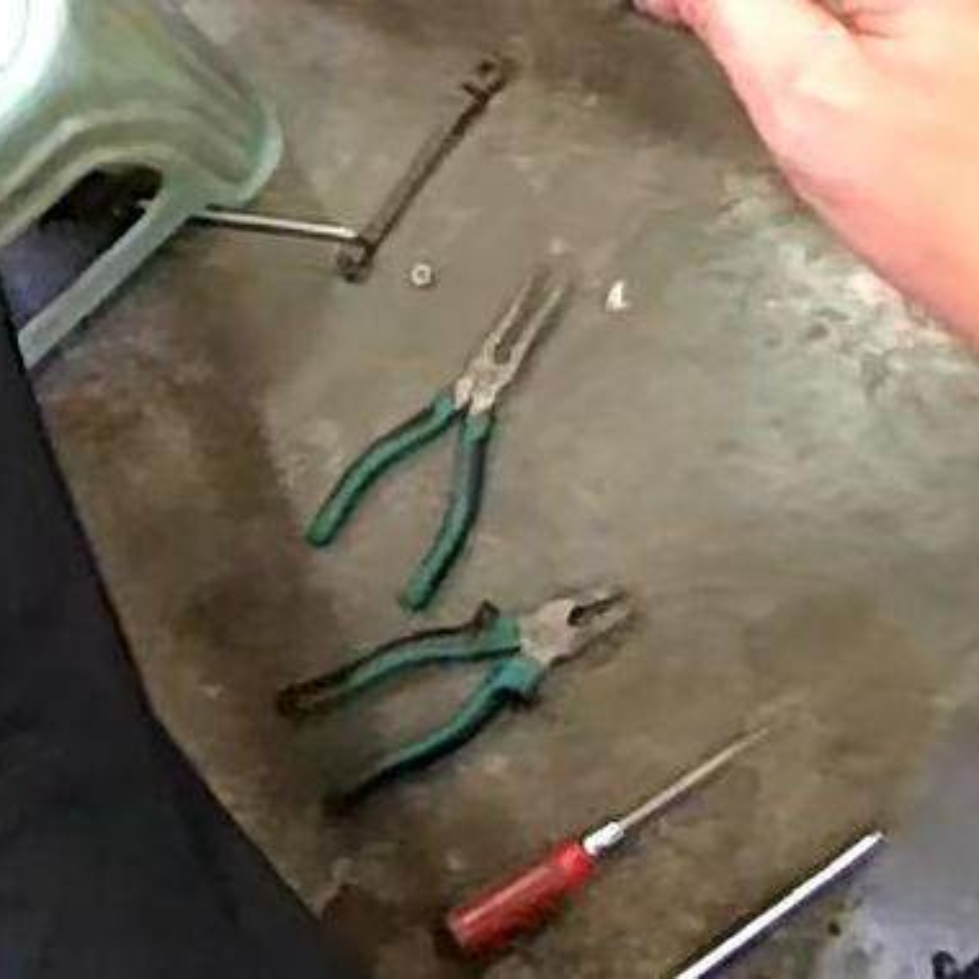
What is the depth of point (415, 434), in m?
0.91
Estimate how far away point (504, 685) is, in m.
0.89
